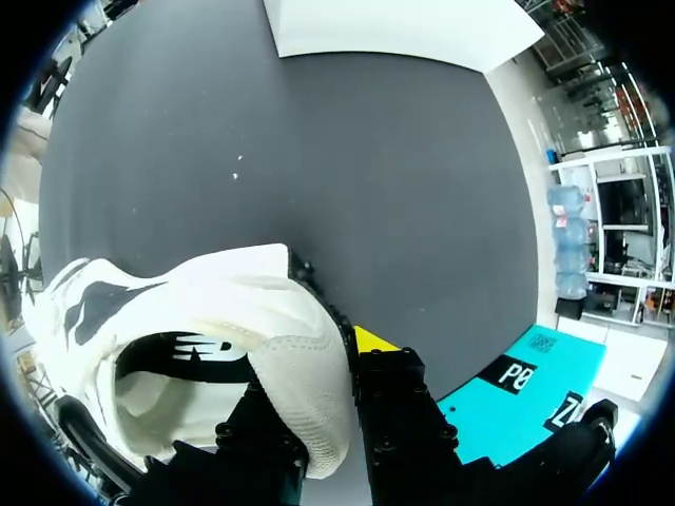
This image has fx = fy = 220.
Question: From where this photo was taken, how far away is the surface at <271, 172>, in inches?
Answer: Around 6.1 inches.

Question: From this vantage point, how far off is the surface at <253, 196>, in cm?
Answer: The depth is 15.3 centimeters.

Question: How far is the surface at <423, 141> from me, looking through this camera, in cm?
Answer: 18.4 centimeters from the camera.

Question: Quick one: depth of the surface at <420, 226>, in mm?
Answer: That's 185 millimeters.

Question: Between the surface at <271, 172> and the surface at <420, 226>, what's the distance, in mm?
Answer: Roughly 130 millimeters in a straight line.

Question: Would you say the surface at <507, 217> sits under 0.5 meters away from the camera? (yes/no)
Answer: yes

